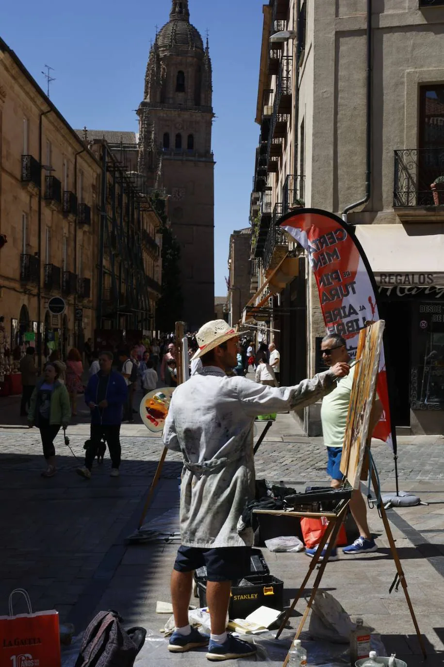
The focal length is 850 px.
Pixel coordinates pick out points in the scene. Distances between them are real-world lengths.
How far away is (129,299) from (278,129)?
31.1m

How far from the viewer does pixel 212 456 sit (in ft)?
15.0

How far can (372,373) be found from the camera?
4.52 m

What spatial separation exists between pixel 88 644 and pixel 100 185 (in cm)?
4304

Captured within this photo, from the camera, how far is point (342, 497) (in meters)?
4.40

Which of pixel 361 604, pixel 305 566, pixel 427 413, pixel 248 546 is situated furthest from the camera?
pixel 427 413

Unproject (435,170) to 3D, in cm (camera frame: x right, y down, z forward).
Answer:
(386, -294, 1533)

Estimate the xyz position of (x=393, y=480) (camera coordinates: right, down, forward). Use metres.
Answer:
(2.14, 1.84, 10.59)

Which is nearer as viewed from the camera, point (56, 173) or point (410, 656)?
point (410, 656)

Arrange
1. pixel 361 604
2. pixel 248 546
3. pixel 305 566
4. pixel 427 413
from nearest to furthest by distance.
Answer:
pixel 248 546, pixel 361 604, pixel 305 566, pixel 427 413

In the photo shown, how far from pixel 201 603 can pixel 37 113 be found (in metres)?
30.1

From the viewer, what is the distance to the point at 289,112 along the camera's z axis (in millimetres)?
22125

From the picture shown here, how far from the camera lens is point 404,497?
9.05m

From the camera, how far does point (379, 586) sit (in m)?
6.03

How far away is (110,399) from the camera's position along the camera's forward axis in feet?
36.7

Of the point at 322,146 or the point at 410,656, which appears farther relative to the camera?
the point at 322,146

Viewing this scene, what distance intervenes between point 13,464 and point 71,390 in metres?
7.00

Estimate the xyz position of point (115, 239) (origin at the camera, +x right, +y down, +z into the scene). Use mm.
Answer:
(-6132, -5446, 48906)

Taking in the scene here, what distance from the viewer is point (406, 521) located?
8.26 m

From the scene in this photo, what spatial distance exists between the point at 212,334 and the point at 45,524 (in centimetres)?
424

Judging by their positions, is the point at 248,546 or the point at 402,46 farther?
the point at 402,46

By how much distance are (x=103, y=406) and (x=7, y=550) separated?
396 cm

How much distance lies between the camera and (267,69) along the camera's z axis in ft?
95.8
